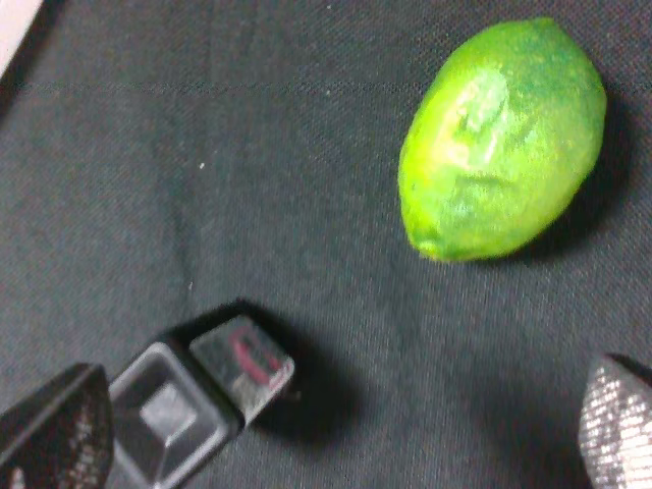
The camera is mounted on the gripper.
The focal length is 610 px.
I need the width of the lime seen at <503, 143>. approximately 0.059 m
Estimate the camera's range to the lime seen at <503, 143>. approximately 0.190 m
